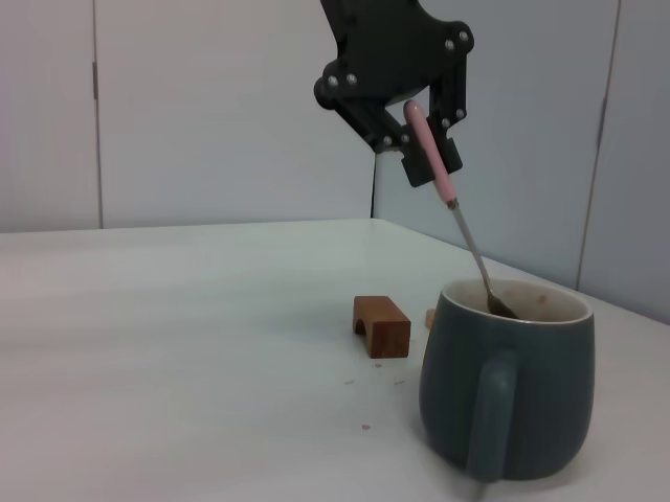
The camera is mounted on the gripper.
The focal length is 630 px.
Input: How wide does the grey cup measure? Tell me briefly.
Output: 8.9 centimeters
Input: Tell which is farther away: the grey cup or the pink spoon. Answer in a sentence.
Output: That would be the pink spoon.
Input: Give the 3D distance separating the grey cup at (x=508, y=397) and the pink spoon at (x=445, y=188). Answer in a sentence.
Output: The distance is about 12.8 centimeters.
